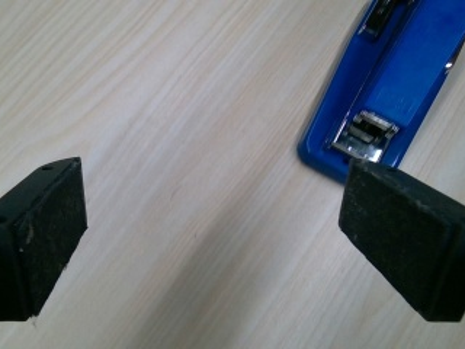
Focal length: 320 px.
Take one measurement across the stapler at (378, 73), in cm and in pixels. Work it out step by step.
Real size ≈ 5.5 cm
Opposite edges: (342, 55), (432, 101)
Apparent size = √((432 - 342)² + (101 - 55)²) = 101 px
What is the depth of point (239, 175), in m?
0.178
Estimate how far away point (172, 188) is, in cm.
17.7
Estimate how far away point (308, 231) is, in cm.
16.8
